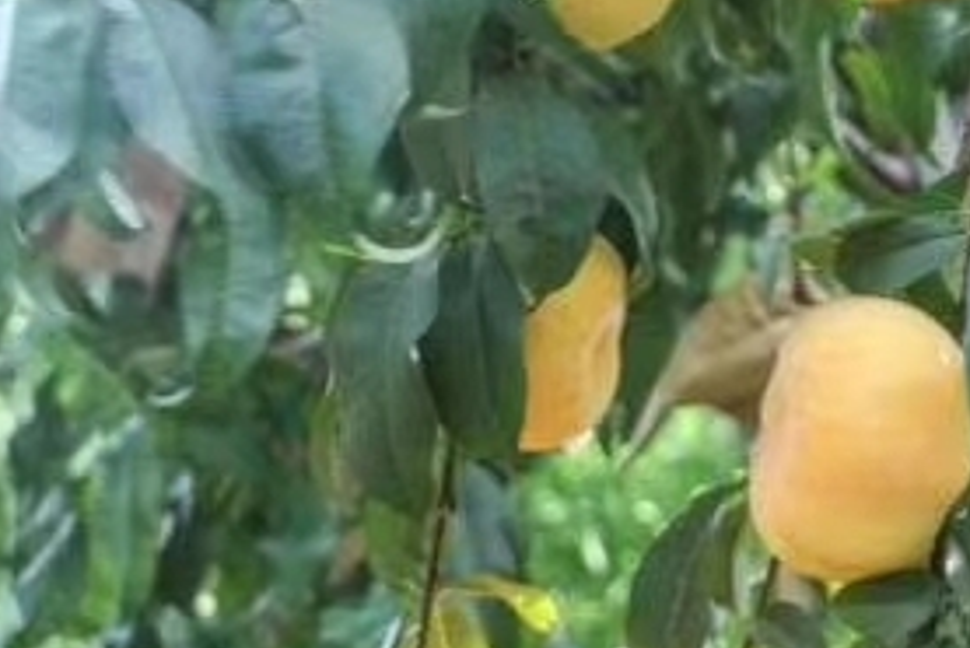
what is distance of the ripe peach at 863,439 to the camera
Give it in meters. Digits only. 1.38
